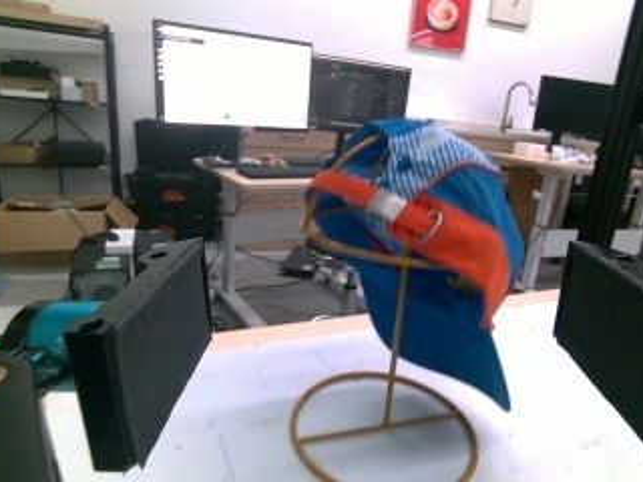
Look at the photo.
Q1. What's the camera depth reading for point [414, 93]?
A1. 10.8 ft

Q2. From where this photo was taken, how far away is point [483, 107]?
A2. 11.4 ft

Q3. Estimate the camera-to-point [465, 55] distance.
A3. 10.9 ft

